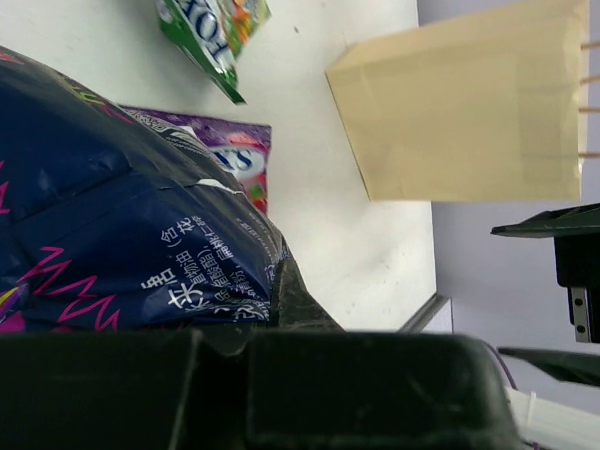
### From where this photo was taken, how far away is the surface at column 344, row 84? Roughly is fine. Use a full sentence.
The photo places the surface at column 344, row 84 at a depth of 20 inches.

### what depth is the surface at column 134, row 227 at
Roughly is fine. Use a full sentence.
The surface at column 134, row 227 appears at a camera distance of 4 inches.

### the depth at the surface at column 417, row 274? Roughly is fine. Use a full sentence.
The surface at column 417, row 274 sits 30 inches from the camera.

### how far behind the surface at column 113, row 318, depth-wise, is the surface at column 468, row 178? Roughly is fine. Use a full sentence.
Compared with the surface at column 113, row 318, the surface at column 468, row 178 is farther from the lens by 15 inches.

